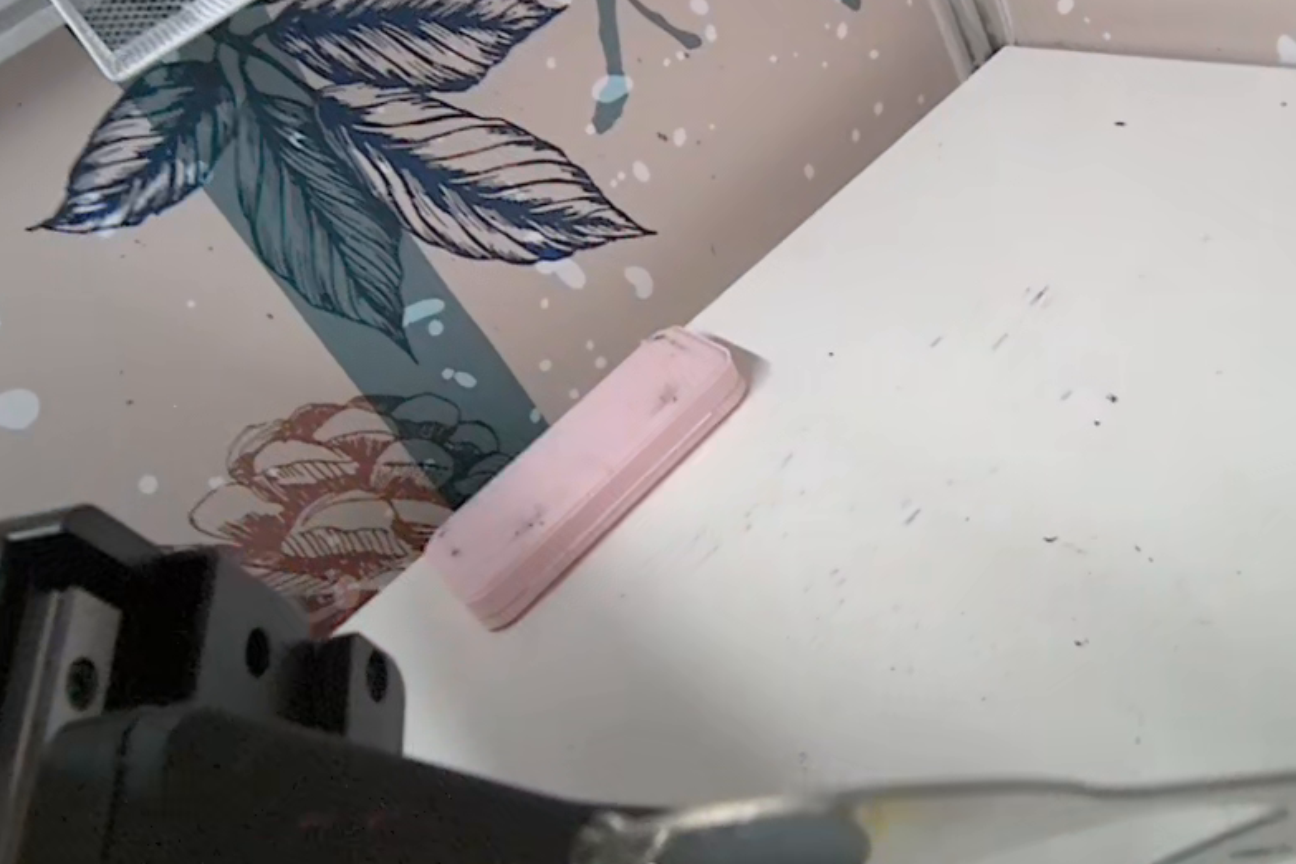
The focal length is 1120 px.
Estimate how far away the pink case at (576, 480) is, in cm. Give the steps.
Real size ≈ 20.1 cm
Opposite edges: (456, 593), (723, 345)
Size in pixels = sqrt((723 - 456)^2 + (593 - 345)^2) = 364 px
Depth = focal length * real size / size in pixels = 1120 * 20.1 / 364 = 61.8 cm
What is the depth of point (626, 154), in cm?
80.6
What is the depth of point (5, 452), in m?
0.645
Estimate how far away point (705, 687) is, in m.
0.516
